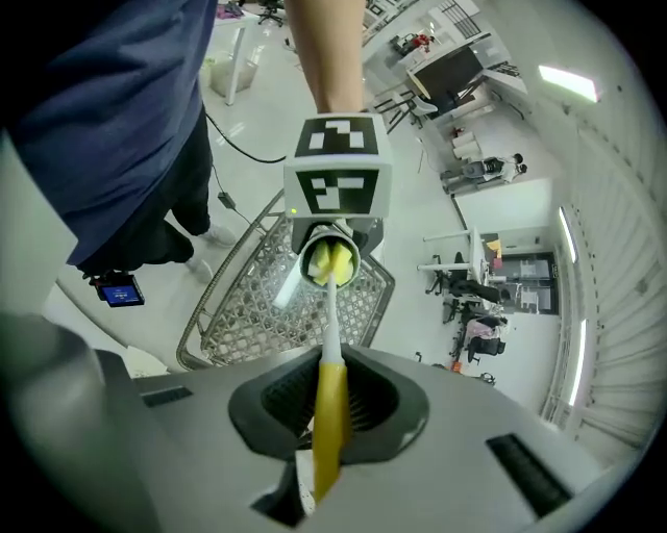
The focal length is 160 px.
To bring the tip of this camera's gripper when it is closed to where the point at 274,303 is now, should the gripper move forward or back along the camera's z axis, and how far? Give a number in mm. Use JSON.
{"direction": "forward", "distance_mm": 333}

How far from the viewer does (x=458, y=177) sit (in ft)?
8.06

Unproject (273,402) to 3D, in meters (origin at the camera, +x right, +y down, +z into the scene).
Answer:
(-0.031, 0.068, 0.061)

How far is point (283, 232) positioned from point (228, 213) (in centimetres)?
80.7

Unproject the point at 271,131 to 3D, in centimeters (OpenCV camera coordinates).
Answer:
(-59.9, -127.7, 116.0)

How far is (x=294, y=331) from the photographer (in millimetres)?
462

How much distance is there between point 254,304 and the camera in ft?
1.33

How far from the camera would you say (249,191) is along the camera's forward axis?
3.438 feet

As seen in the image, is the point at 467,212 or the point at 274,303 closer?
the point at 274,303

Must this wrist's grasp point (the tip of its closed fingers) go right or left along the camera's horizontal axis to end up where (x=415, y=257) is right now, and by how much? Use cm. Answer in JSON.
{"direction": "right", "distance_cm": 120.3}

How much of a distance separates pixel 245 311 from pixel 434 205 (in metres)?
3.64

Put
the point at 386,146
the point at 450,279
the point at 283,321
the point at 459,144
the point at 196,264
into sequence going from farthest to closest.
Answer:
the point at 459,144, the point at 450,279, the point at 196,264, the point at 283,321, the point at 386,146

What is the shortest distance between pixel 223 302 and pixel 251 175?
1.13 metres

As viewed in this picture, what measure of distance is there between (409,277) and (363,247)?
6.918 feet

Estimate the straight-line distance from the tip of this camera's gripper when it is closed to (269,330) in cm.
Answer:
38.5

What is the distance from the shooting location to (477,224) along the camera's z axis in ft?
10.13

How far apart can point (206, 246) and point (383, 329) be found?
1.82 metres

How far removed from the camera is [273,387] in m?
0.06

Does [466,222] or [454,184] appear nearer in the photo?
[454,184]

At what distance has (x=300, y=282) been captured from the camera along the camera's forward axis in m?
0.49

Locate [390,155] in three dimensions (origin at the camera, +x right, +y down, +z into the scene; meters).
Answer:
(0.039, -0.078, 0.094)

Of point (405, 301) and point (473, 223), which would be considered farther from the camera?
point (473, 223)

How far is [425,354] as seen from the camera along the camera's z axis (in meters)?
2.25

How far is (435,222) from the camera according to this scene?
274.1 cm

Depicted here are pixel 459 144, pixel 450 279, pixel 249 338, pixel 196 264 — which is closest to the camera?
pixel 249 338

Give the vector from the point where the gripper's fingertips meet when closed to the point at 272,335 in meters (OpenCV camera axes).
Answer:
(-0.175, 0.149, 0.315)

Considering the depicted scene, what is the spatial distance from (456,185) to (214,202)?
3.98m
